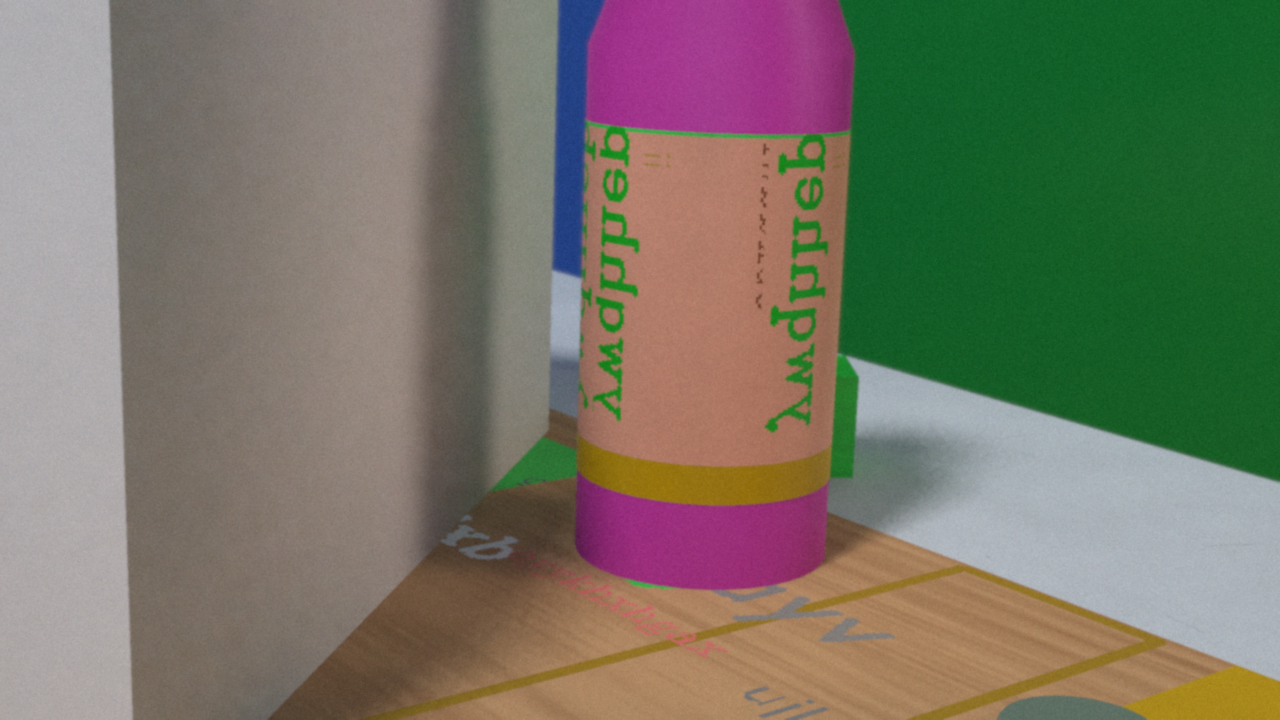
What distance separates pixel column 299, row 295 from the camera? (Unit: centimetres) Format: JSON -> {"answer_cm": 22.7}
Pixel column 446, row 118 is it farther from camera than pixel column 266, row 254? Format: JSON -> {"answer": true}
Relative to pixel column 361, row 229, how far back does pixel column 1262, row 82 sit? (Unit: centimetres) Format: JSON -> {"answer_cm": 36.2}
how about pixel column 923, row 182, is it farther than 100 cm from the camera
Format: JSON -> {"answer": false}
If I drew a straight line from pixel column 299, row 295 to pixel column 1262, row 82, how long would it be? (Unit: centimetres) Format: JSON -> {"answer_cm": 48.2}
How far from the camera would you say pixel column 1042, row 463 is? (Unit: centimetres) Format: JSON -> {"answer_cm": 37.2}
